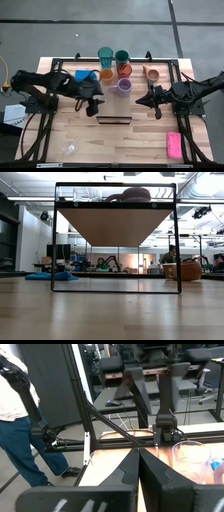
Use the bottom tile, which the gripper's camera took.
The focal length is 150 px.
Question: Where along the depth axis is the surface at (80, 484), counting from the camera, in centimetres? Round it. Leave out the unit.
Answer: 59

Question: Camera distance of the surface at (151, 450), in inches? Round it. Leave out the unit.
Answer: 27

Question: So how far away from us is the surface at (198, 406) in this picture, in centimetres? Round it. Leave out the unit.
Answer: 297

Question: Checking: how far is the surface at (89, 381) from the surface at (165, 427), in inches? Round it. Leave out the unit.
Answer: 127

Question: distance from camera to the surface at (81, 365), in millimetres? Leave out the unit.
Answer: 3438

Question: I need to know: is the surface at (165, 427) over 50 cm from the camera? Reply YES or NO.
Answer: YES.

